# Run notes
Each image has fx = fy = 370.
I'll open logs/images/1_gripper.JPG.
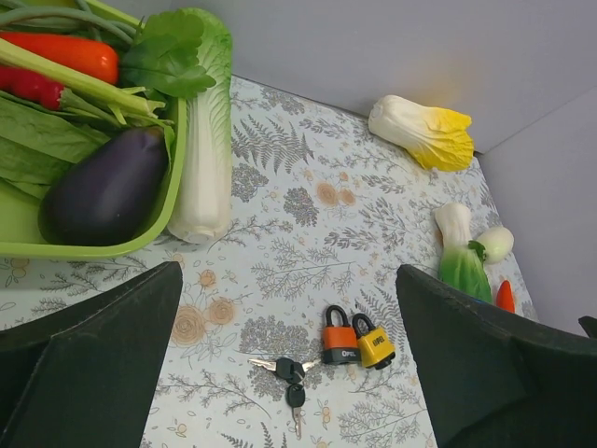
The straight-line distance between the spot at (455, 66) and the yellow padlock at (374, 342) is 48.5 cm.
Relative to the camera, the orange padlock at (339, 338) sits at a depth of 43.5 cm.
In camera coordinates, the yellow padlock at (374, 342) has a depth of 45.5 cm.
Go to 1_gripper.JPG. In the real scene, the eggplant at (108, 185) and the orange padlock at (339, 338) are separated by 29.8 cm, point to point.
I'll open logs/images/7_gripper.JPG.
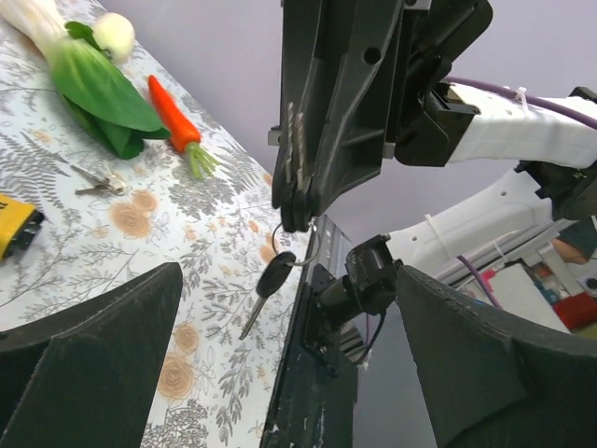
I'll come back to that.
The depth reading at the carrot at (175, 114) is 53.5 cm.
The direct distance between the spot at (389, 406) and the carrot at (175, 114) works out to 54.3 cm.
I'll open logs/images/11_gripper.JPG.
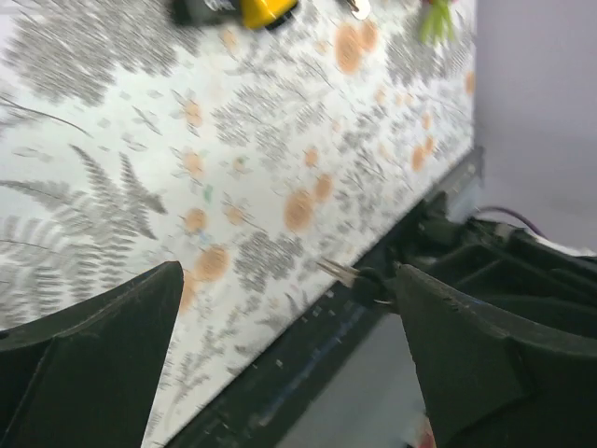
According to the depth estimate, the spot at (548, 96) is 61.2 cm from the camera.
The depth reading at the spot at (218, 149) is 27.7 cm.
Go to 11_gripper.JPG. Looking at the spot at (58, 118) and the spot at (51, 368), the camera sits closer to the spot at (51, 368).
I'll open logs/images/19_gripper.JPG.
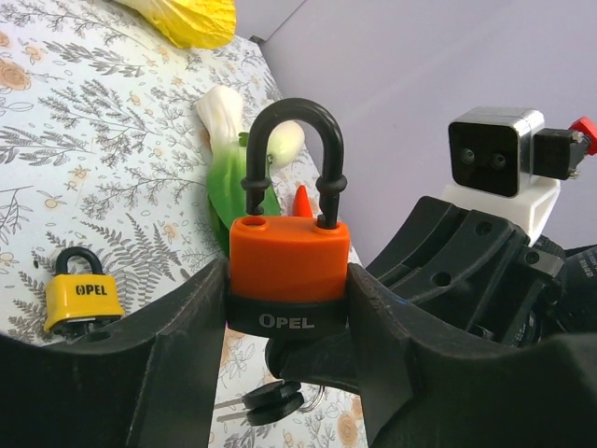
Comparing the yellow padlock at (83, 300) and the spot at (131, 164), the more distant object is the spot at (131, 164).
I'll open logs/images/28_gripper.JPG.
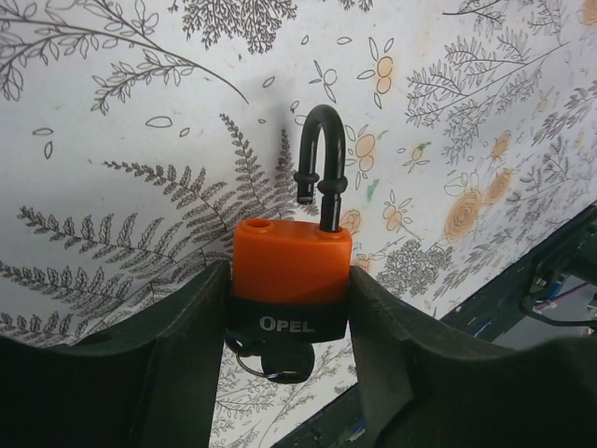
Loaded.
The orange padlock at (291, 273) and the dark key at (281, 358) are 3.8 cm apart.
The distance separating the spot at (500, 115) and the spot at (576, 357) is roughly 24.6 cm.
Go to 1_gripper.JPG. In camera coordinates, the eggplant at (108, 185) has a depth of 30.7 cm.
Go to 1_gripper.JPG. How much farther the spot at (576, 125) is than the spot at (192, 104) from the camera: 35.9 cm.
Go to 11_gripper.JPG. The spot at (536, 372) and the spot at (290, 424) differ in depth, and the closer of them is the spot at (536, 372).
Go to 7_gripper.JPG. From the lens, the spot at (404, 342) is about 73.9 cm away.
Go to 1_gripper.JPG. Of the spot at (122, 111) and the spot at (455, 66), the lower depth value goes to the spot at (122, 111).
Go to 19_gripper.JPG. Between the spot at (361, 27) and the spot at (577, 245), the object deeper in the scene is the spot at (361, 27).
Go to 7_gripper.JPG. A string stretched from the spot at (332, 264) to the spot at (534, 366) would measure 64.4 cm.
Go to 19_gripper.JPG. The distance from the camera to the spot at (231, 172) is 41.1 cm.
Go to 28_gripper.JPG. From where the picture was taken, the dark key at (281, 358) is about 14.1 cm away.
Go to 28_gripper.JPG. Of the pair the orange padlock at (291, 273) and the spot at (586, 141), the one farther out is the spot at (586, 141).
